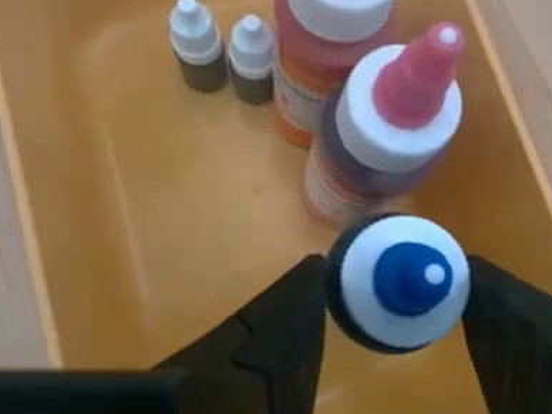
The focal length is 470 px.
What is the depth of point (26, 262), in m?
0.173
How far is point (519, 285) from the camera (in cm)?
8.9
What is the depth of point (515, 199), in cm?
13.3
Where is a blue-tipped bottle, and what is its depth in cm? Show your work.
Location: (396, 282)
Edges: (327, 283), (468, 283)
Span in pixels = 468 - 327 = 141 px
True span ≈ 2.8 cm
Depth = focal length × true span / span in pixels = 470 × 2.8 / 141 = 9.3 cm
